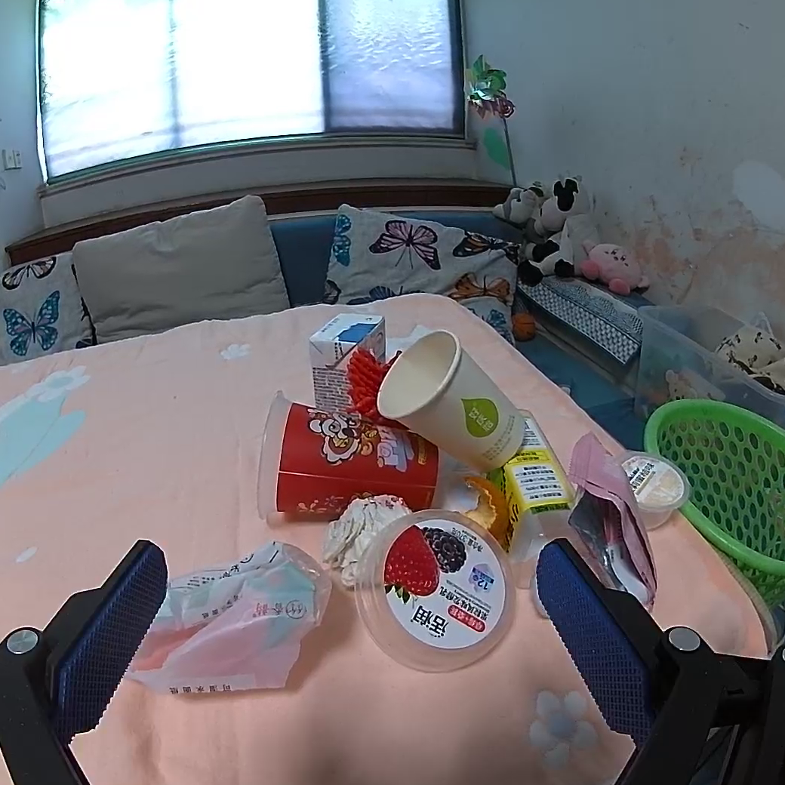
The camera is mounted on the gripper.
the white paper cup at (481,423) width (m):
0.054
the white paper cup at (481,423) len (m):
0.098
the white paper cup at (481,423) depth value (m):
0.276
